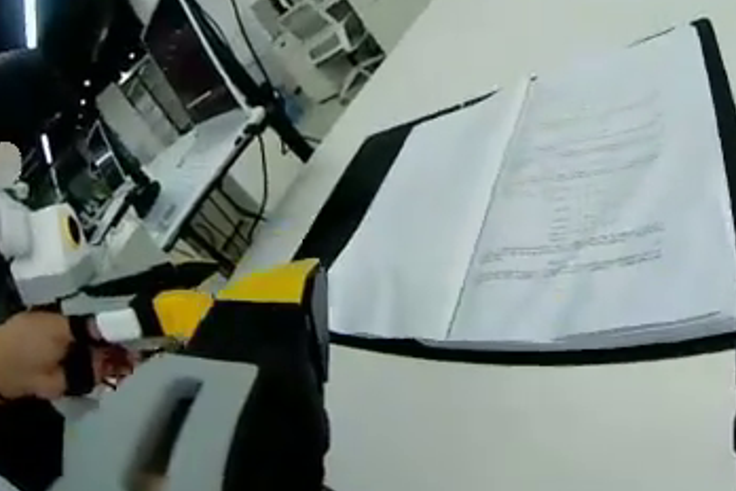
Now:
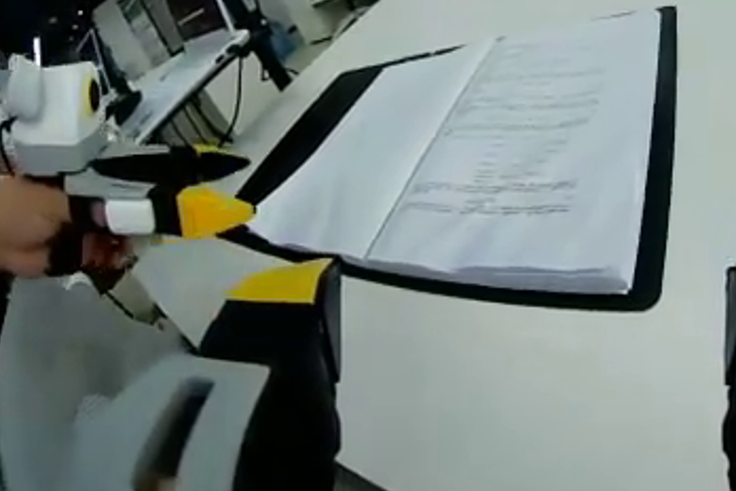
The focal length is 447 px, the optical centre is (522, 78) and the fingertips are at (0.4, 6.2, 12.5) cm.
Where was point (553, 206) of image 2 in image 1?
[643, 254]
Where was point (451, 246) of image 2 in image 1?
[544, 314]
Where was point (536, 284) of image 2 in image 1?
[649, 339]
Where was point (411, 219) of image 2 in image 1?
[490, 290]
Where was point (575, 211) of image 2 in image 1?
[669, 256]
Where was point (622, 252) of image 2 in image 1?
[728, 292]
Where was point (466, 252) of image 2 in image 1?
[563, 319]
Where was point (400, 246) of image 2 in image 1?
[487, 322]
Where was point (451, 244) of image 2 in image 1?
[544, 312]
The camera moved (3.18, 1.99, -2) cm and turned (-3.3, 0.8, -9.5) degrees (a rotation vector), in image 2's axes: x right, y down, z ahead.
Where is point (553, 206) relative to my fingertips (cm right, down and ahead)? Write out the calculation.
Same point in image 1: (643, 254)
Lens distortion: too large to triangulate
Estimated depth ≈ 26.5 cm
Right of the camera ≈ 1.9 cm
Down from the camera ≈ 7.8 cm
Offset = (right, down, depth) - fingertips = (1.9, 7.8, 26.5) - (0.4, 6.2, 12.5) = (1.5, 1.6, 14.0) cm
Is that point where the fingertips would close? no
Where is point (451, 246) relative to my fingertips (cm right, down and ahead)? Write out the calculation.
Same point in image 1: (544, 314)
Lens distortion: significant, but it mostly cancels in the depth
With the camera's turn undone = (544, 314) rotated by (3.3, -0.8, 9.5) degrees = (501, 282)
Parallax in x = 501 - 451 = 50 px
Pixels from centre = 501 - 522 = -21 px
Depth = (focal length * move right - pixels from centre * move ahead) / parallax = (447 * 3.18 - (-21) * (-2)) / 50 = (1421.46 - 42) / 50 = 1379.46 / 50 = 27.6 cm
Right of the camera ≈ -4.6 cm
Down from the camera ≈ 11.0 cm
Offset = (right, down, depth) - fingertips = (-4.6, 11.0, 27.6) - (0.4, 6.2, 12.5) = (-5.0, 4.8, 15.1) cm
Is that point where the fingertips would close? no
